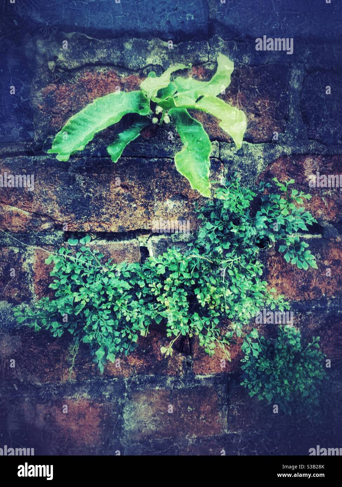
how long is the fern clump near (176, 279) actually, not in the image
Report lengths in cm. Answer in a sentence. In real life, the fern clump near (176, 279) is about 29.9 cm long.
